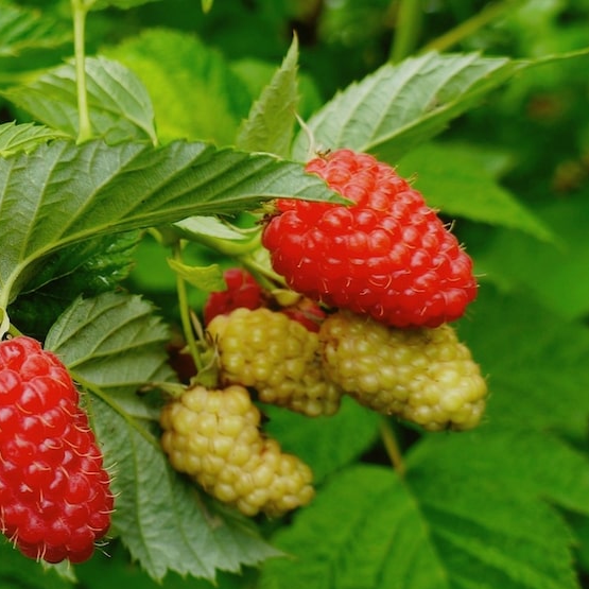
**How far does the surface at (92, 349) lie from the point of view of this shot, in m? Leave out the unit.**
0.169

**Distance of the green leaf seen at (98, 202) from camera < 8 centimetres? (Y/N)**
N

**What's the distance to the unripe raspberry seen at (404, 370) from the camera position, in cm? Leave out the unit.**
16.3

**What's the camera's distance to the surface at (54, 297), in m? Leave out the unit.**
0.172

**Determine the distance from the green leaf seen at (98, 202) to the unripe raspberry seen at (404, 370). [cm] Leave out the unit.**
4.2

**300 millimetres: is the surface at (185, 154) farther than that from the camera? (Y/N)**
N

